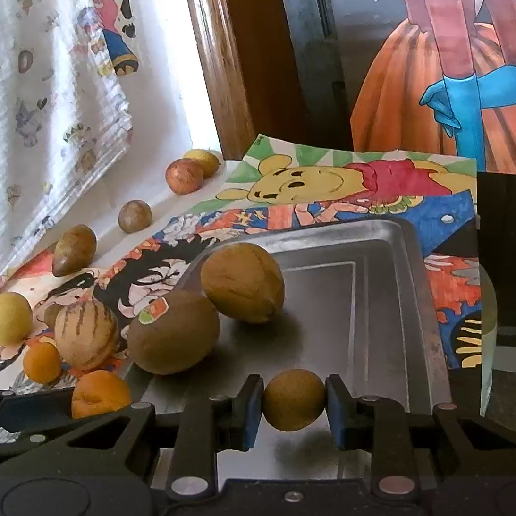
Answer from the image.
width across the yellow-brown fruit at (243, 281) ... 0.048 meters.
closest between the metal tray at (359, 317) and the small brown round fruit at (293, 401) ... The small brown round fruit.
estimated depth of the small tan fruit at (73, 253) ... 0.369 meters.
